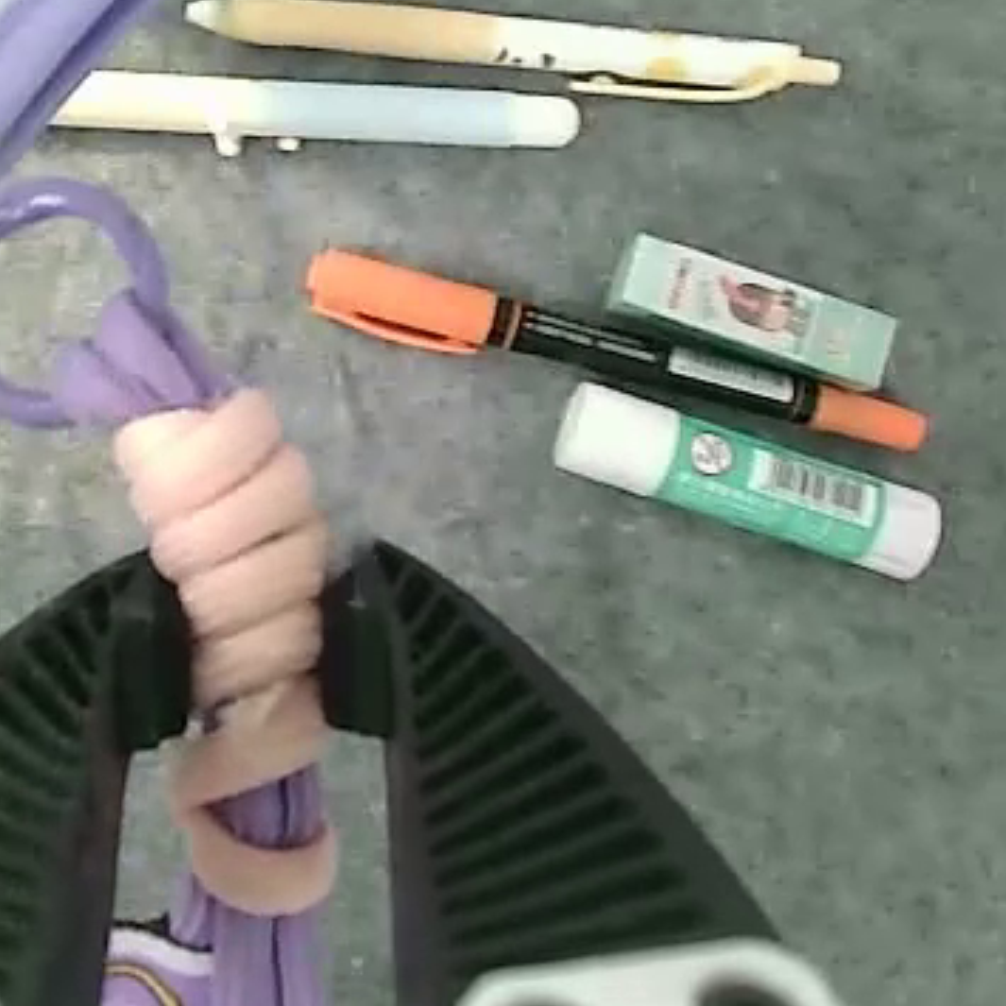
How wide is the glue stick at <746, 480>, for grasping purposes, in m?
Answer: About 0.019 meters.
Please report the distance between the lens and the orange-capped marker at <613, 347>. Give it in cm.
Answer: Looks like 27.6 centimeters.
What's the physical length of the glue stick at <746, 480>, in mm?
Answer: Approximately 82 millimeters.
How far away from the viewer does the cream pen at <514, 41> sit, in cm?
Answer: The depth is 28.1 centimeters.
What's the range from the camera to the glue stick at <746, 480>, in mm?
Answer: Maybe 268 millimeters.
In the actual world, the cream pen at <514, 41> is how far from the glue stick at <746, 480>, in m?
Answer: 0.107 meters
